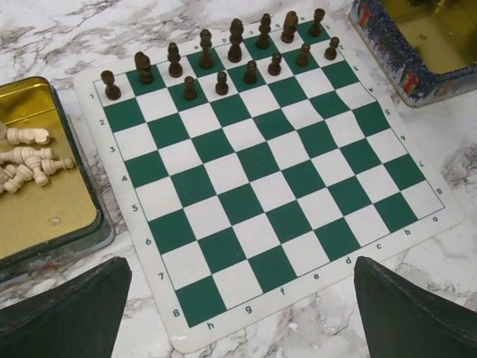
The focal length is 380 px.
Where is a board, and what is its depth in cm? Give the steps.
Position in the image: (275, 182)
Endpoints: (124, 217), (391, 102)
Span in pixels = sqrt((391 - 124)^2 + (217 - 102)^2) = 291 px
Actual span ≈ 33.2 cm
Depth = focal length * actual span / span in pixels = 380 * 33.2 / 291 = 43.4 cm
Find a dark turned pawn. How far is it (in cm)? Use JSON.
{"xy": [173, 53], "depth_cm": 41.7}
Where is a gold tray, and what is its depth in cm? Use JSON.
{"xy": [35, 216], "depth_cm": 36.6}
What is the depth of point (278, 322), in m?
0.355
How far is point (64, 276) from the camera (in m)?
0.352
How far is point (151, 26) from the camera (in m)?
0.474
